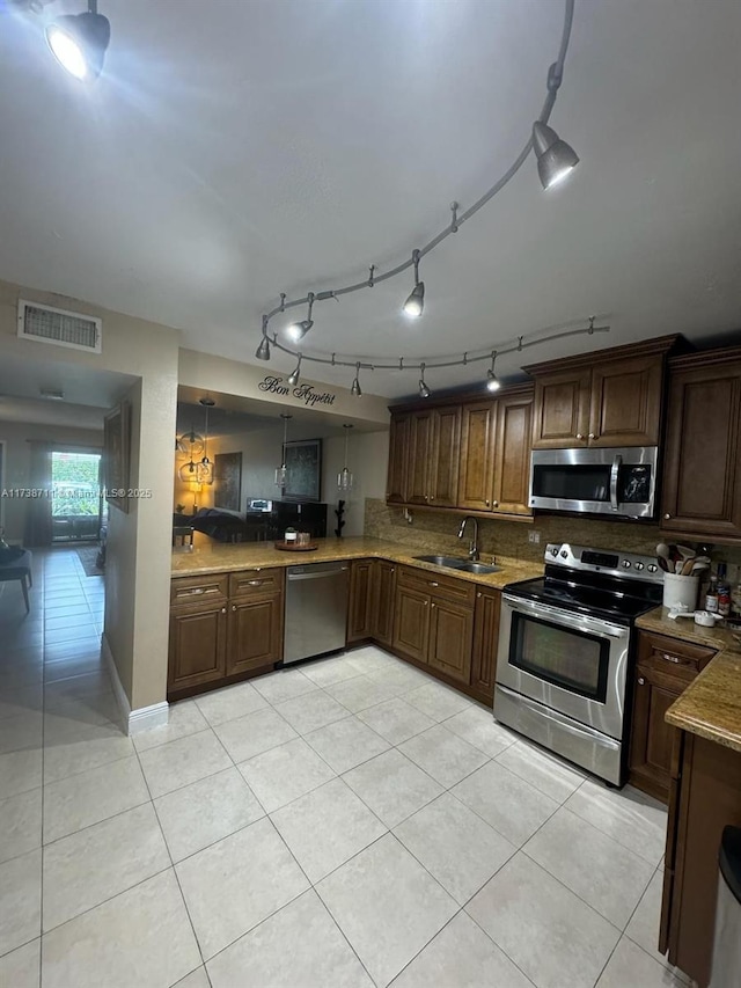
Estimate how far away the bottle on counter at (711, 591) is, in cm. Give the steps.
Opposite edges: (711, 573), (711, 612)
Physical size ≈ 20.8 cm
Apparent size = 612 − 573 = 39 px
Focal length ≈ 400 px
Distance from the camera = focal length × physical size / apparent size = 400 × 20.8 / 39 = 213.3 cm
